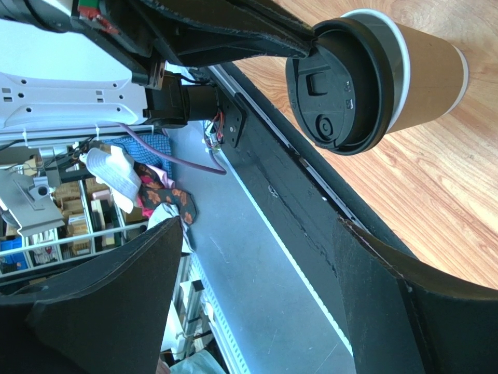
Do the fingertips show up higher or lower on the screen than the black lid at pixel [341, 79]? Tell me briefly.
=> In the picture, the fingertips appear lower than the black lid at pixel [341, 79].
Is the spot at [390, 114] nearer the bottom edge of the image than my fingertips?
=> No.
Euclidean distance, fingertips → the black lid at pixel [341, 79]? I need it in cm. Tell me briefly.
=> 10.4 cm away.
